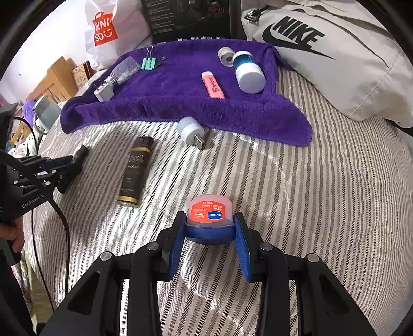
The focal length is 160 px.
Query: Is it more than 3 inches from the camera to the USB light located at (191,131)? Answer yes or no.
Result: Yes
Query: Which is the closer of the two, the dark bottle located at (135,173) or the small balm jar located at (210,214)?
Result: The small balm jar
Query: How distant is the spot at (80,227) from the USB light located at (191,131)? A rough figure will do.
Result: Approx. 7 inches
Query: depth from camera for the spot at (307,89)
A rough figure will do.
Result: Approx. 8 inches
Query: More than 7 inches between the camera and the spot at (211,201)? Answer yes or no.
Result: No
Query: Which is closer to the camera if you compare the spot at (235,224) and the spot at (80,227)?
Result: The spot at (235,224)
Query: What's the distance to the spot at (229,218) from the camera position? A rough figure will do.
Result: Approx. 4 inches
Query: Which is at a greater distance from the camera, the spot at (210,301) or the spot at (122,268)?
Result: The spot at (210,301)
